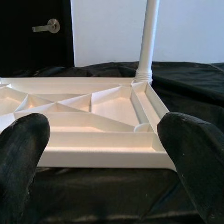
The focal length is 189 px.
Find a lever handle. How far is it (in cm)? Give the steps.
Pixel: (46, 26)
Edge pixels: (36, 26), (60, 26)
Size in pixels = 60 - 36 = 24 px
Real size ≈ 9.5 cm
Distance from the camera = focal length * real size / size in pixels = 189 * 9.5 / 24 = 74.8 cm
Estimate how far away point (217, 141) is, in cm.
6.6
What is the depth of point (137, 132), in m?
0.306
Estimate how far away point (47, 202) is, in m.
0.244
